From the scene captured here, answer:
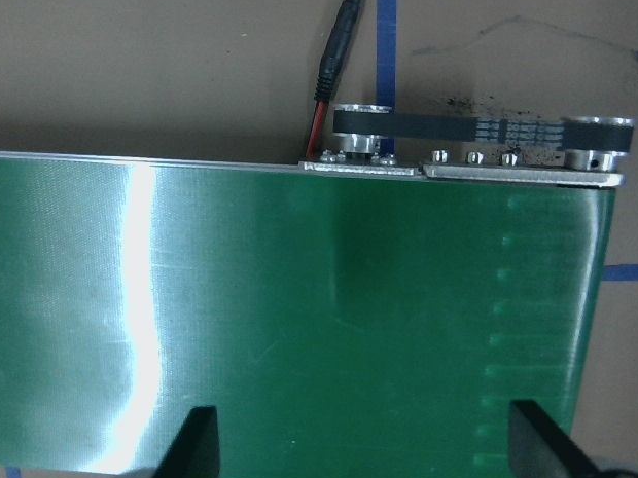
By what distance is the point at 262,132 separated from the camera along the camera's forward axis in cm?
25.9

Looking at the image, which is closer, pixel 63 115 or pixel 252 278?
pixel 252 278

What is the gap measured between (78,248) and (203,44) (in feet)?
0.401

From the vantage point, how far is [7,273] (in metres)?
0.216

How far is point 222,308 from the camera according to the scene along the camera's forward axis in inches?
8.41

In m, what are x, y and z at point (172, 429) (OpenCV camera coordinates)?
(-0.070, 0.091, 0.228)

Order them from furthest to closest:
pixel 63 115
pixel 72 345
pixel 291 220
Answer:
1. pixel 63 115
2. pixel 72 345
3. pixel 291 220

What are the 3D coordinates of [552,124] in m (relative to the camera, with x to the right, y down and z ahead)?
(0.094, -0.046, 0.189)

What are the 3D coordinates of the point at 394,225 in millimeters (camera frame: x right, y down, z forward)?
(32, -6, 199)

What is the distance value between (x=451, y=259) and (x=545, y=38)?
0.133 meters

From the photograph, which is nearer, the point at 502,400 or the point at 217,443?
the point at 217,443

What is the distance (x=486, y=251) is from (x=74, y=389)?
199 mm

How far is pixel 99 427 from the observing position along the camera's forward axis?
0.755ft

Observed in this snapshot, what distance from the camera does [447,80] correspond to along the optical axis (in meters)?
0.248

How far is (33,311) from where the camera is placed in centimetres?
21.9

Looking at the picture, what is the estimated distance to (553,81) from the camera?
0.806ft

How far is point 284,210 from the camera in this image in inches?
7.90

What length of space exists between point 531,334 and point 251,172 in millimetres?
140

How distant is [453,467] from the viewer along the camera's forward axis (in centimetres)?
22.2

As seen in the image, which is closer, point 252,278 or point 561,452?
point 561,452

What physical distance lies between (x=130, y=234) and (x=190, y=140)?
0.077m

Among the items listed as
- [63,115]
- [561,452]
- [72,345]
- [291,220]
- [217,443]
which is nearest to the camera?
[561,452]

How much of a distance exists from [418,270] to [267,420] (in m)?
0.100
